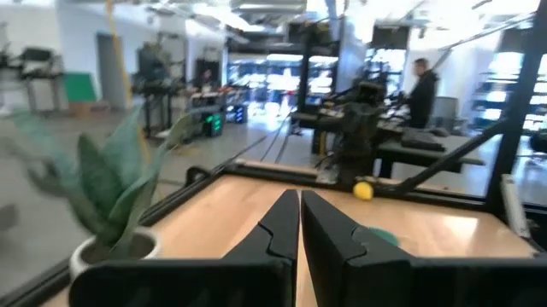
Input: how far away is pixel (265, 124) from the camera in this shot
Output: approximately 202.0 inches
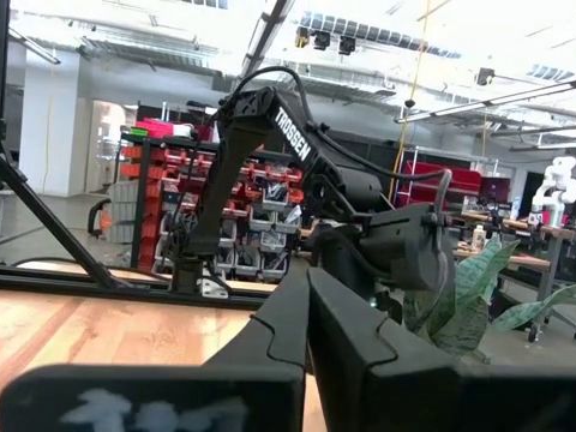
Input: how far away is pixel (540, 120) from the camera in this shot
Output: approximately 189.0 inches
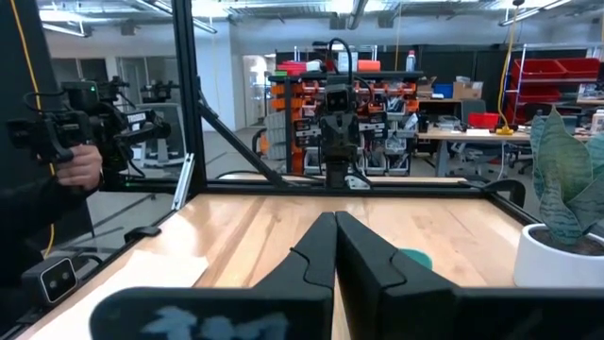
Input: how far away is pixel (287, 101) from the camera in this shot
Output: approximately 97.2 inches
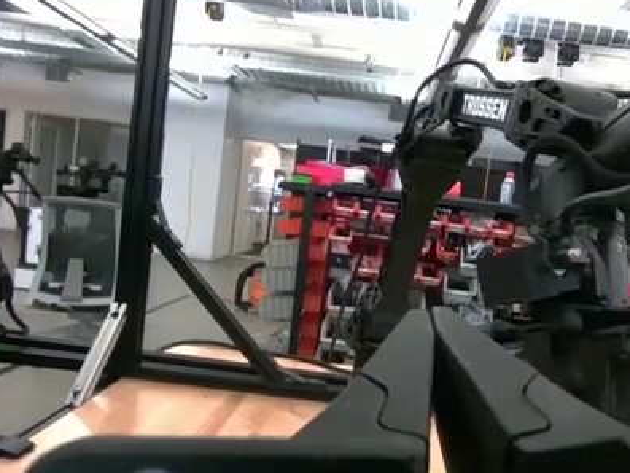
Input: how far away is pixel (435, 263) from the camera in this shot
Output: approximately 85.4 inches
